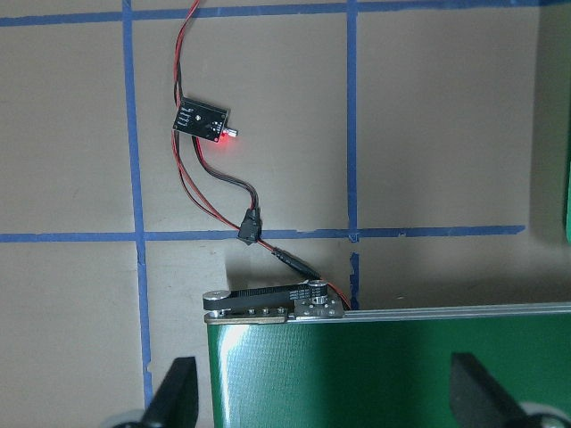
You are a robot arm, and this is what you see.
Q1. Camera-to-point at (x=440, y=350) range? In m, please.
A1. 0.394

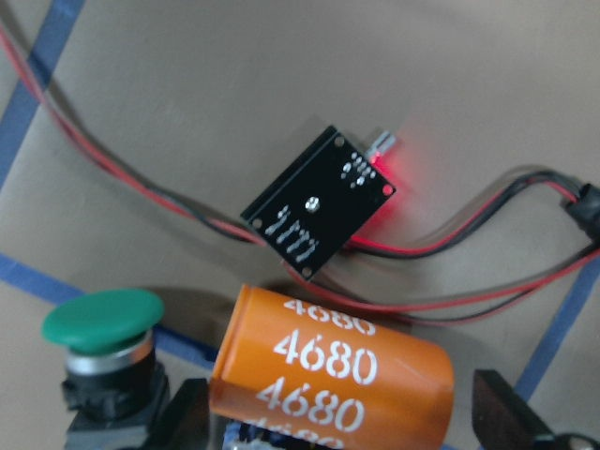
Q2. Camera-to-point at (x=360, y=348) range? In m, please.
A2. 0.145

